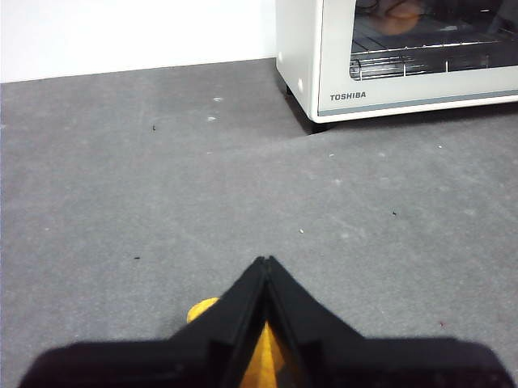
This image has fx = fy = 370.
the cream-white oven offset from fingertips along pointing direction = 306mm
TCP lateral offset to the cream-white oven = Right by 95mm
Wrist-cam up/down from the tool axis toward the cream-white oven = Up
